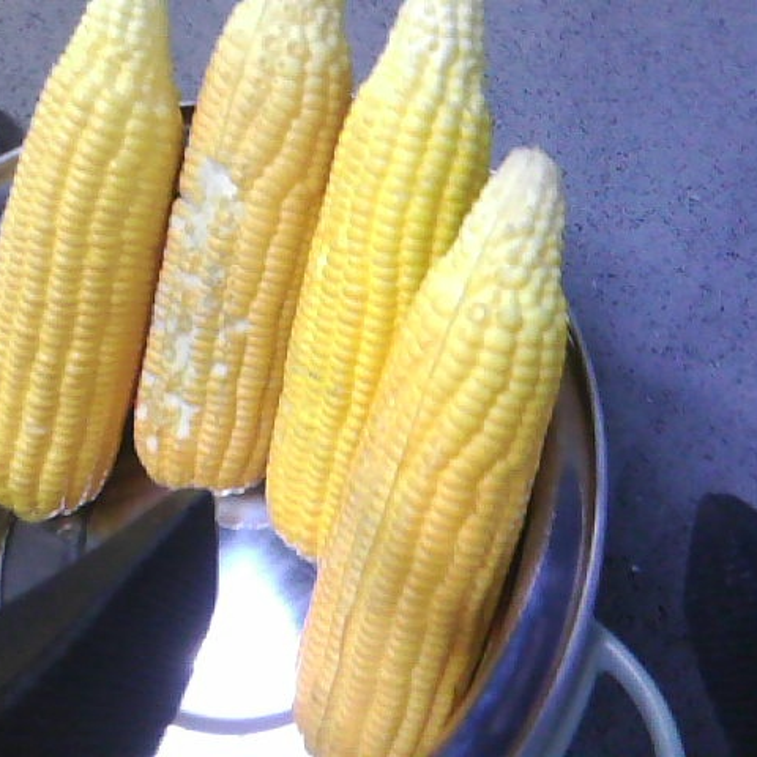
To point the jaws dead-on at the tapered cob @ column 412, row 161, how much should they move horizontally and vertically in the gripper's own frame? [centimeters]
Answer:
left: 1.1, up: 4.5
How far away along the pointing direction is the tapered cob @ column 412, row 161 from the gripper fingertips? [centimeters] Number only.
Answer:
10.3
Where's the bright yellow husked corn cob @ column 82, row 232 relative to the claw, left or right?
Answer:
left
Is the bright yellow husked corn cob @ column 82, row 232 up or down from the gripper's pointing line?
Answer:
up
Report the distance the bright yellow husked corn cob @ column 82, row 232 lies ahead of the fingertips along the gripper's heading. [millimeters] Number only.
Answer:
122
